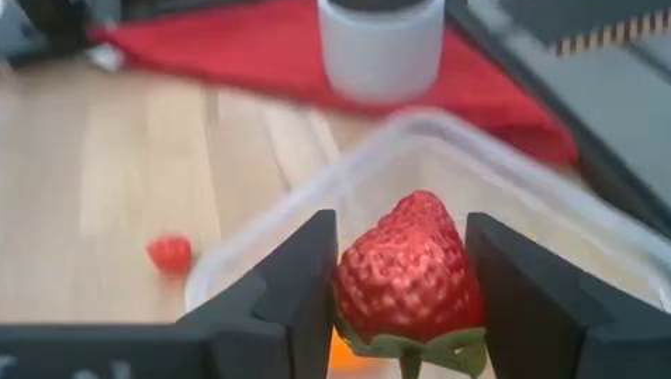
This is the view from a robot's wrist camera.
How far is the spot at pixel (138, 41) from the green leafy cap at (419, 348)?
~16.6 inches.
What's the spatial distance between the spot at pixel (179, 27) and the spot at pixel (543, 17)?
~71.3 inches.
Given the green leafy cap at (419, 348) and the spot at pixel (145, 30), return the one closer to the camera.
The green leafy cap at (419, 348).
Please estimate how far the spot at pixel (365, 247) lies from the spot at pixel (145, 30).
~16.4 inches.
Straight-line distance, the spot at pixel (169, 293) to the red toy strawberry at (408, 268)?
~9.2 inches.
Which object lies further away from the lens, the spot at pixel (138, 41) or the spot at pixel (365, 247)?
The spot at pixel (138, 41).
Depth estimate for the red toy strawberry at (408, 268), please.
~3.3 inches.
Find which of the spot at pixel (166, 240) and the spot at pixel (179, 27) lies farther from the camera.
The spot at pixel (179, 27).
